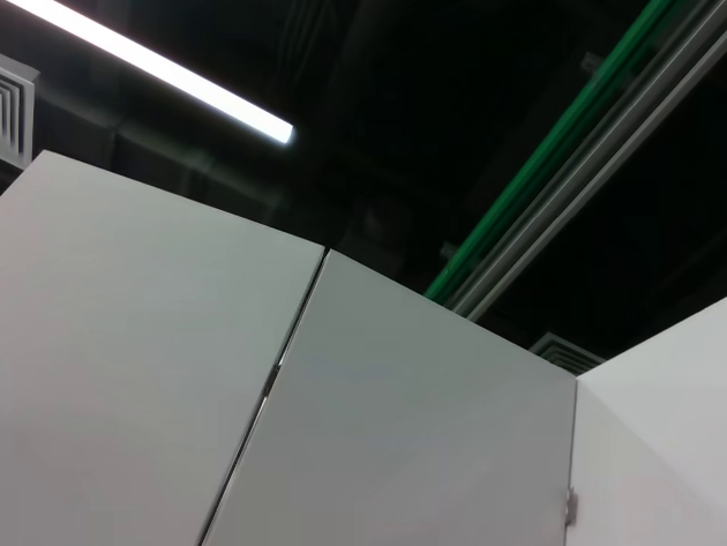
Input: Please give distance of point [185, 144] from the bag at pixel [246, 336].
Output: I don't see any bag in this image.
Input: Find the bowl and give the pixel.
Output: I can't find the bowl in this picture.
Input: Is point [436, 84] less than 6 meters out from the lens? Write 1 for yes and 0 for no.
Output: 1
Input: how far point [452, 126] from point [414, 237]
Output: about 0.53 meters
Input: Determine whether the ceiling light at pixel [173, 75] is positioned at a distance of less than 1 meter from the camera. Write 1 for yes and 0 for no.
Output: 0
